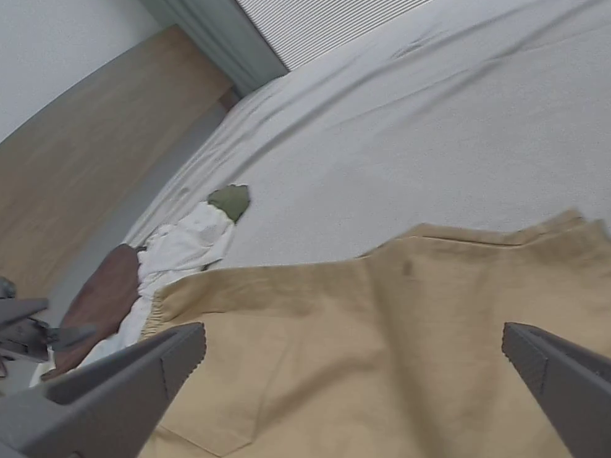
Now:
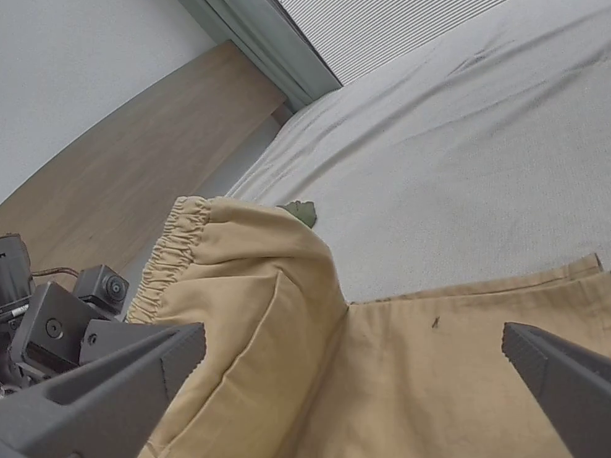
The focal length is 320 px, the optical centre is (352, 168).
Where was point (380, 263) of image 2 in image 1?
[300, 242]
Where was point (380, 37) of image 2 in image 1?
[328, 24]
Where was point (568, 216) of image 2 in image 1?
[469, 196]
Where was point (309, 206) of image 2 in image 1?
[244, 189]
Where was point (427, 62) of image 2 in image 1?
[368, 50]
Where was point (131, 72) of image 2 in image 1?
[75, 57]
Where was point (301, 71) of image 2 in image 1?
[247, 57]
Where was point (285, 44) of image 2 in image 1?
[233, 29]
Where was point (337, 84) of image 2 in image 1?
[284, 69]
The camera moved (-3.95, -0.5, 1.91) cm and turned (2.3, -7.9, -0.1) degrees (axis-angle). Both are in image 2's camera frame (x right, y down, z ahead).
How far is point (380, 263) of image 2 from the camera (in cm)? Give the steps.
Match in image 1: (300, 242)
Lens distortion: small
Corrected for the turn = (300, 242) rotated by (-2.3, 7.9, 0.1) degrees = (344, 255)
Shift in x = 344 - 380 = -36 px
Pixels from centre = 344 - 352 = -8 px
Depth = (focal length * move right - pixels from centre * move ahead) / shift = (320 * (-3.95) - (-8) * 1.91) / (-36) = (-1264 - (-15.28)) / (-36) = -1248.72 / (-36) = 34.7 cm
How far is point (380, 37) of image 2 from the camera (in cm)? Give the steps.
Match in image 1: (328, 24)
Lens distortion: too large to triangulate
Estimated depth ~ 121.1 cm
